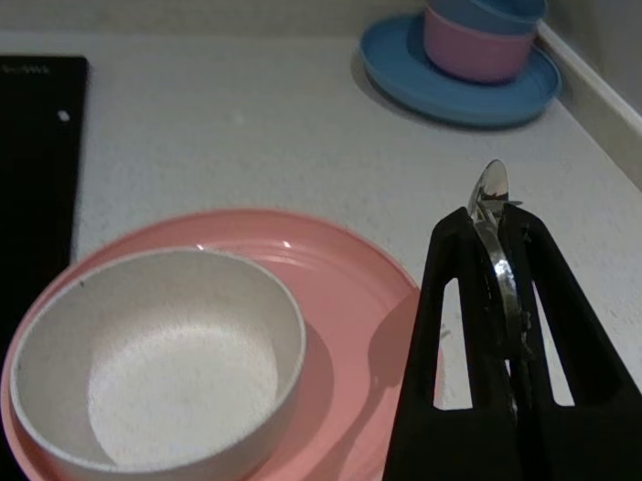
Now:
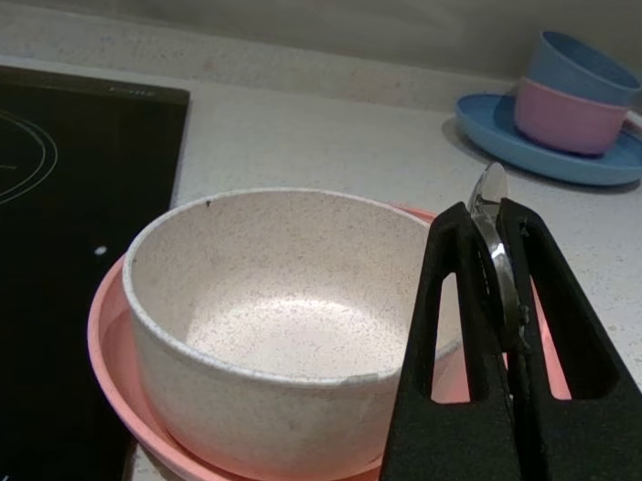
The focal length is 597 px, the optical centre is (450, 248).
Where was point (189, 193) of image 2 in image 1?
[92, 200]
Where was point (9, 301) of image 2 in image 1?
out of view
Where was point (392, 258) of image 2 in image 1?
[253, 294]
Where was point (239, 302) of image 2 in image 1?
[132, 337]
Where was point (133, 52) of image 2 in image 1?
[22, 11]
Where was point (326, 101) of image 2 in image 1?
[231, 44]
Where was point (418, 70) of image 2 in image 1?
out of view
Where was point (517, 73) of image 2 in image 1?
out of view
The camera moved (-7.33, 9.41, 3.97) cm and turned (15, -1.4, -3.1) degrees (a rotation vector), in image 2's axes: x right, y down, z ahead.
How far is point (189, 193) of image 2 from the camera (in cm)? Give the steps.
Same point in image 1: (92, 200)
Lens distortion: small
Corrected for the turn = (92, 200) rotated by (-15, 1.4, 3.1) degrees = (107, 338)
Shift in y = 338 − 193 = 145 px
Pixels from centre = 338 − 248 = 90 px
Depth = (focal length × move down − pixels from centre × move ahead) ÷ shift = (597 × 9.41 − 90 × 3.97) ÷ 145 = (5617.77 − 357.3) ÷ 145 = 5260.47 ÷ 145 = 36.3 cm
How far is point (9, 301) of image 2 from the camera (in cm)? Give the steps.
Same point in image 1: out of view, so can't triangulate
Depth ≈ 23.4 cm
